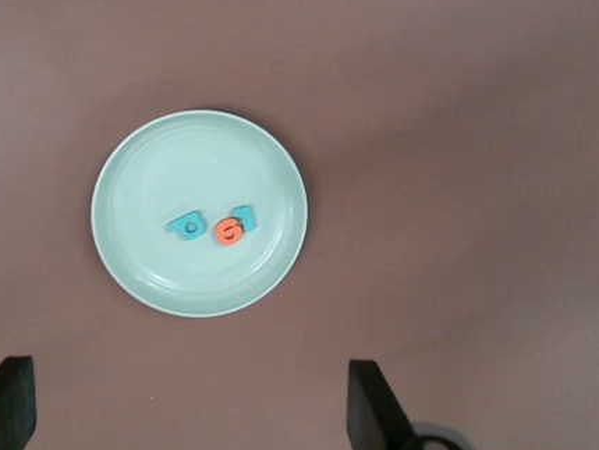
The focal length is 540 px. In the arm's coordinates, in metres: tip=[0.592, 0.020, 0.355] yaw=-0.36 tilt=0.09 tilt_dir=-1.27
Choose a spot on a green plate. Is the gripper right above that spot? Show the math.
Green plate: pixel (198, 198)
Going straight down, the gripper lands at: (196, 171)
Gap right in the picture ≈ 0.001 m
Gap up in the picture ≈ -0.026 m
Picture right, in the arm's axes = (cos(yaw), sin(yaw)) = (cos(-0.36), sin(-0.36)) = (0.936, -0.352)
Picture up, in the arm's axes = (-sin(yaw), cos(yaw)) = (0.352, 0.936)
Move = gap right × picture right + gap up × picture up = 0.001 × (0.936, -0.352) + (-0.026) × (0.352, 0.936) = (-0.008, -0.025) m
New position = tip + move = (0.592, 0.020) + (-0.008, -0.025) = (0.584, -0.005) m
Distance to move = √((-0.008)² + (-0.025)²) = 0.026 m
Lined up (within 0.02 m)? 0.026 ≥ 0.02, so no
